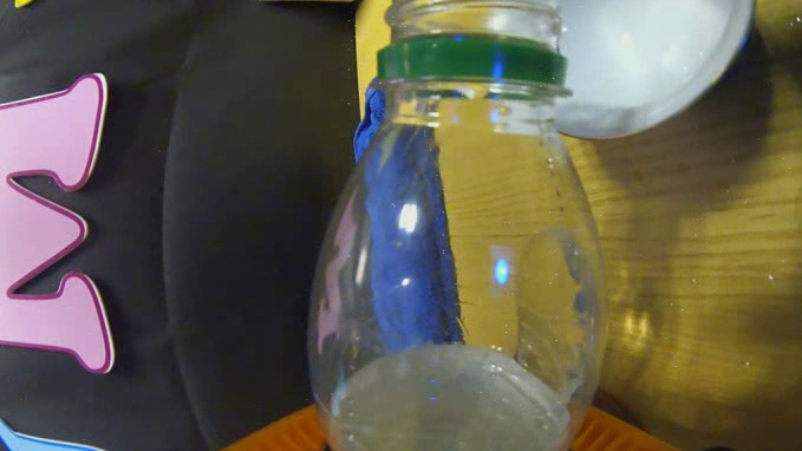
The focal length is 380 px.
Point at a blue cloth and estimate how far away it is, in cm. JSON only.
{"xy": [411, 263], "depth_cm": 7.0}
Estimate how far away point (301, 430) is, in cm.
9.8
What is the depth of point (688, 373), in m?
0.126
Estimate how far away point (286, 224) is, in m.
0.413
